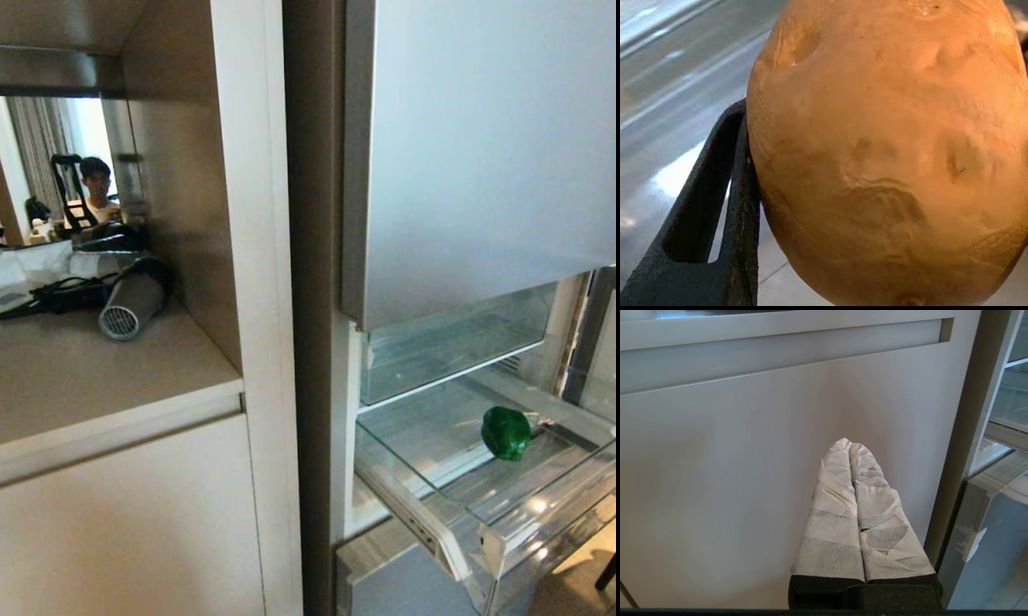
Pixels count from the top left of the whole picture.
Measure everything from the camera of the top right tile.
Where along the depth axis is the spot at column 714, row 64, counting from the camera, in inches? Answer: ~18.8 inches.
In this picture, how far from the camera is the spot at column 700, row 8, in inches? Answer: ~19.3 inches.
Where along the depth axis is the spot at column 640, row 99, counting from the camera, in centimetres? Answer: ~45.9 centimetres.
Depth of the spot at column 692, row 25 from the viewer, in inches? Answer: ~19.0 inches.
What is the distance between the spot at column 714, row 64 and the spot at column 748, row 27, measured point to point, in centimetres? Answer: ~4.9 centimetres.
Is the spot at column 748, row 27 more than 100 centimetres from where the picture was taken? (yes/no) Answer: No.
